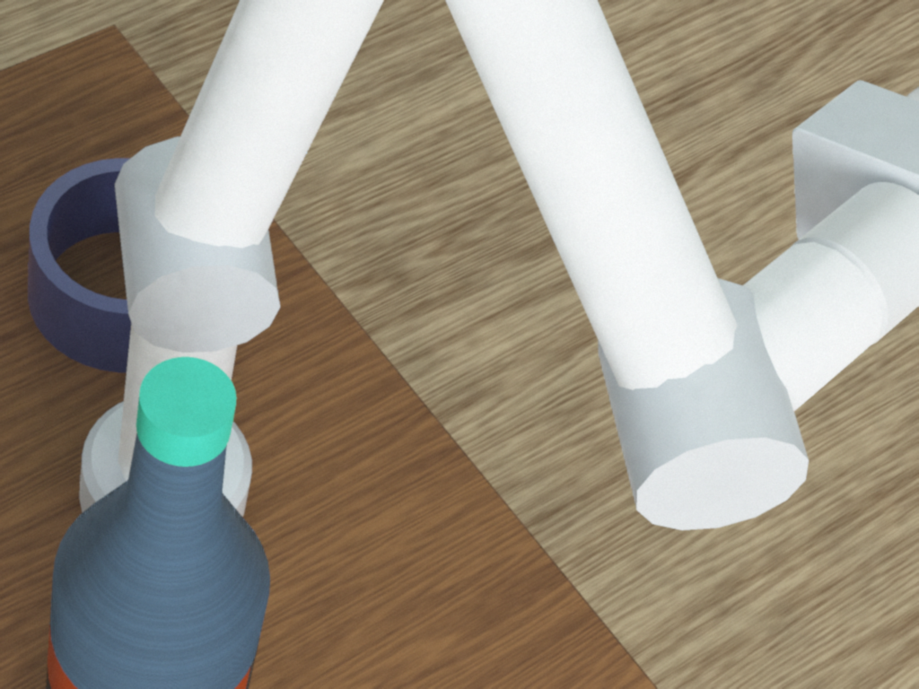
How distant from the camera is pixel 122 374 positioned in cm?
104.6

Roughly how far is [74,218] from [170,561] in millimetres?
371

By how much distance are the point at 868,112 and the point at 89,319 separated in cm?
38.9

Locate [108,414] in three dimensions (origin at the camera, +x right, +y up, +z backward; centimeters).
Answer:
(-15.8, -3.1, -99.3)

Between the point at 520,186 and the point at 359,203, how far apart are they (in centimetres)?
16.8

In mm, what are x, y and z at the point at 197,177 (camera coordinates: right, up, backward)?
(-95, 61, -803)

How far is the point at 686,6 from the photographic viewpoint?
242.2 cm

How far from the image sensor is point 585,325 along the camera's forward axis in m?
2.15

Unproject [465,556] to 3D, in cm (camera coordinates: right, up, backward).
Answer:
(0.3, -9.8, -102.2)

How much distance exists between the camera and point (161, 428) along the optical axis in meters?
0.68

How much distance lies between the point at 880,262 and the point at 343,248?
1418 mm

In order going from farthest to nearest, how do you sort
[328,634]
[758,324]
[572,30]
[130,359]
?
[328,634], [130,359], [758,324], [572,30]

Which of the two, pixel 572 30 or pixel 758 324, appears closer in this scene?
pixel 572 30

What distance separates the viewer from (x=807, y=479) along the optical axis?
6.847 ft

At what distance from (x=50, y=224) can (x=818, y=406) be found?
1.23 m

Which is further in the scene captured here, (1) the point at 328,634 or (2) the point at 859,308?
(1) the point at 328,634

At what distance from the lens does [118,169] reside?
1055 mm

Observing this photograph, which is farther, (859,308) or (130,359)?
(130,359)

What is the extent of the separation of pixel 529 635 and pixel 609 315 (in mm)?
328

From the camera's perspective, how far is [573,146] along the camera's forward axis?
2.260 ft

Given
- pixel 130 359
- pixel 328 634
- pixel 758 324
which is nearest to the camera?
pixel 758 324

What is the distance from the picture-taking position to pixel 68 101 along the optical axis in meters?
1.14

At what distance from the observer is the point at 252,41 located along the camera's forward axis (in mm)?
750
